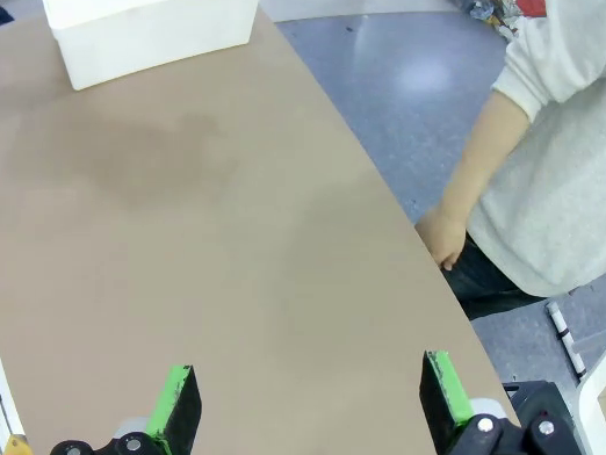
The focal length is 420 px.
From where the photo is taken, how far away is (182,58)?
676 mm

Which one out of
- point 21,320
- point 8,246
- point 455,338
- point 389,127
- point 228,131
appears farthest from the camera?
point 389,127

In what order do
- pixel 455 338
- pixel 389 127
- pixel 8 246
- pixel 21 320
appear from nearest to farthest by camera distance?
pixel 21 320
pixel 8 246
pixel 455 338
pixel 389 127

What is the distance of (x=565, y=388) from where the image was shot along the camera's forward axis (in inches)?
60.63

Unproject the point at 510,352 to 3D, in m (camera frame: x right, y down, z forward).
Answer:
(0.870, 0.512, 1.556)

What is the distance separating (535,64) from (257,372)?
0.536 meters

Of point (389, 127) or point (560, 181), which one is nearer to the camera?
point (560, 181)

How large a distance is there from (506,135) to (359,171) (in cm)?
23.3

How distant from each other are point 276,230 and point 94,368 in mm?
296

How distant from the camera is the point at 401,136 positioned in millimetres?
2067

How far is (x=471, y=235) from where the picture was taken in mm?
764

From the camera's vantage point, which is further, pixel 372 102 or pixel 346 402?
pixel 372 102

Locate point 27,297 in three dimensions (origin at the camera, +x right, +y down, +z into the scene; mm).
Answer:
(-347, 88, 447)

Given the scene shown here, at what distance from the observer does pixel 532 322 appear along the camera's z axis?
163.9 cm

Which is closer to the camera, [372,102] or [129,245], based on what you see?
[129,245]

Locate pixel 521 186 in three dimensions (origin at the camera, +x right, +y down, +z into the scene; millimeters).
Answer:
(362, -69, 630)

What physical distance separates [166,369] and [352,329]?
23.7cm

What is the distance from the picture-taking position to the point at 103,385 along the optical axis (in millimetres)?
426

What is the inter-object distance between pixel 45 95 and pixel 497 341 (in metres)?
1.715

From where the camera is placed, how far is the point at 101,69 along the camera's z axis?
0.590m

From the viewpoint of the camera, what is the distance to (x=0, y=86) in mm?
574

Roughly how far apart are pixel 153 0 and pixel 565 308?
201.8 centimetres

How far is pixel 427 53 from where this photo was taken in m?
2.496
